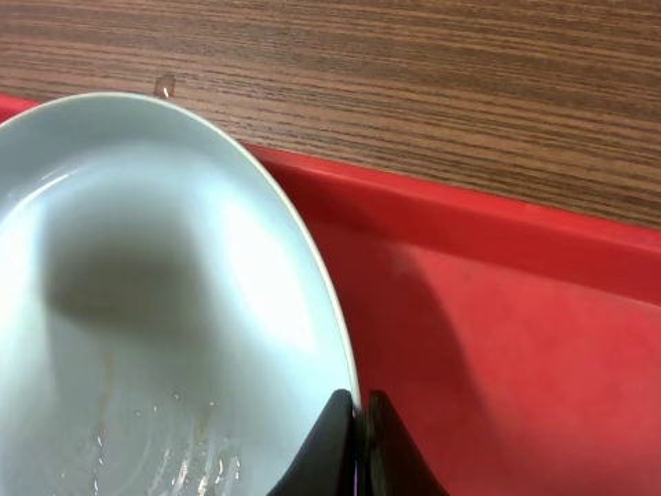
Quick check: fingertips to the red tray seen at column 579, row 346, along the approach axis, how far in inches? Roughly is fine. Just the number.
1

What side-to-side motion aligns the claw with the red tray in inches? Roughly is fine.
right 2

